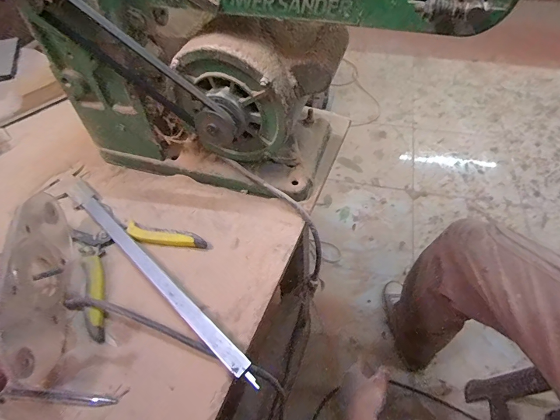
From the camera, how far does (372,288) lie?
3.642 feet

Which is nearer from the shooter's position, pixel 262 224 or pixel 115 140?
pixel 262 224

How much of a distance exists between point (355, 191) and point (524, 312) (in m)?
0.86

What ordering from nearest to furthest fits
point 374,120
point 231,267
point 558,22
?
point 231,267 < point 374,120 < point 558,22

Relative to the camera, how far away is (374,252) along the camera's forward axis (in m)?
1.20

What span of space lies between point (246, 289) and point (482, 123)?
1.61m

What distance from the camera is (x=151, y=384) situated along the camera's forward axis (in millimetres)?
314

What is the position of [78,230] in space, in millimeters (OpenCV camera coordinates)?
(-243, 25, 420)

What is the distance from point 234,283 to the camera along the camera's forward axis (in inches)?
14.70

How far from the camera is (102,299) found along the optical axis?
1.156 ft

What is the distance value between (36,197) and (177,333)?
22.0cm

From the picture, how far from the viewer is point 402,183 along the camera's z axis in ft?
4.51

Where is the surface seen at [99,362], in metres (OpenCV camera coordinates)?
(-0.170, 0.144, 0.329)

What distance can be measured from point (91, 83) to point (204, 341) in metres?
0.32

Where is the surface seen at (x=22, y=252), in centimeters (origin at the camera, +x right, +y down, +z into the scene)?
(-23.9, 4.0, 32.5)

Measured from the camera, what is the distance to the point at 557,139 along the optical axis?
146.7 cm

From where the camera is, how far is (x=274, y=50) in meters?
0.34

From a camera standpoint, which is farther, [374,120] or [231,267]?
[374,120]

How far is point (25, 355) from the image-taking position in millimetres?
287

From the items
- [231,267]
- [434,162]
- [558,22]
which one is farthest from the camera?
[558,22]

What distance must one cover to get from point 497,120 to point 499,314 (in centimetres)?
133.1

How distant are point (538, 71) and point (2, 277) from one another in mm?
2313
